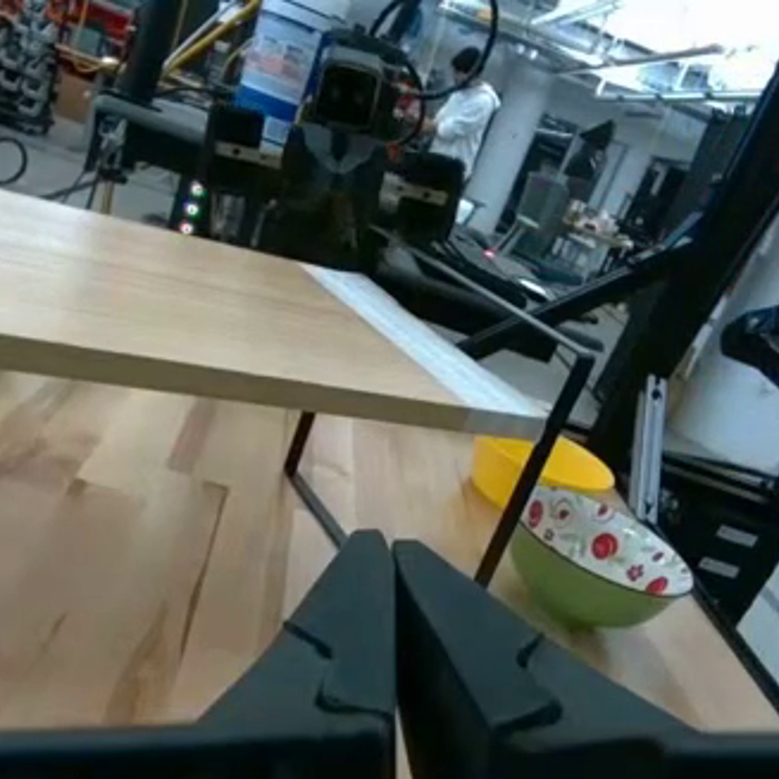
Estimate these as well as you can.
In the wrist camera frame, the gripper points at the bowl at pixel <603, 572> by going down.
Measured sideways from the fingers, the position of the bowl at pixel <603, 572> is 154 millimetres right.
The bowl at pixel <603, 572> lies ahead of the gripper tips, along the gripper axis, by 311 millimetres.
